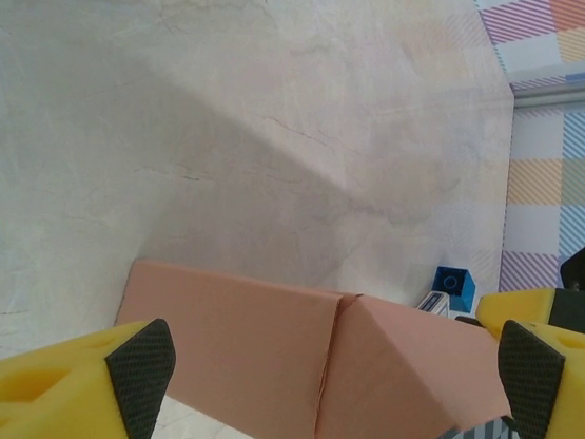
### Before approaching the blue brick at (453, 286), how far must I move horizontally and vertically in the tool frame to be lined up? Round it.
Right 12 cm, then down 20 cm

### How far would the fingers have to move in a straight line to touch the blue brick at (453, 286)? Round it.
36 cm

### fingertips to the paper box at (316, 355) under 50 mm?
Yes

